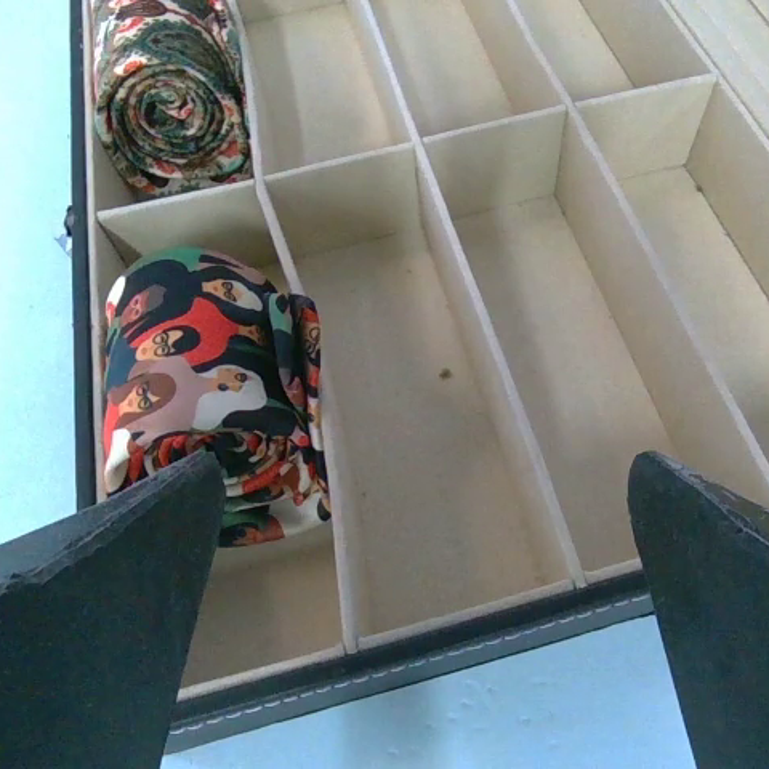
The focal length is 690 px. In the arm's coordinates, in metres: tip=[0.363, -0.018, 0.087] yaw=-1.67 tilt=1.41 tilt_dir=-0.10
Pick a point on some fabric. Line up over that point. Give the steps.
Fabric: pixel (212, 337)
Where the gripper would land: (438, 566)
Gap right in the picture ≈ -0.057 m
Gap up in the picture ≈ 0.045 m
Picture right, in the arm's axes = (cos(yaw), sin(yaw)) = (cos(-1.67), sin(-1.67)) = (-0.099, -0.995)
Picture up, in the arm's axes = (-sin(yaw), cos(yaw)) = (0.995, -0.099)
Move = gap right · picture right + gap up · picture up = -0.057 · (-0.099, -0.995) + 0.045 · (0.995, -0.099) = (0.050, 0.052) m
Goal = tip + move = (0.363, -0.018) + (0.050, 0.052) = (0.413, 0.034) m
Distance to move = √(0.050² + 0.052²) = 0.072 m
Lined up to begin with (within 0.02 m)? 0.072 ≥ 0.02, so no
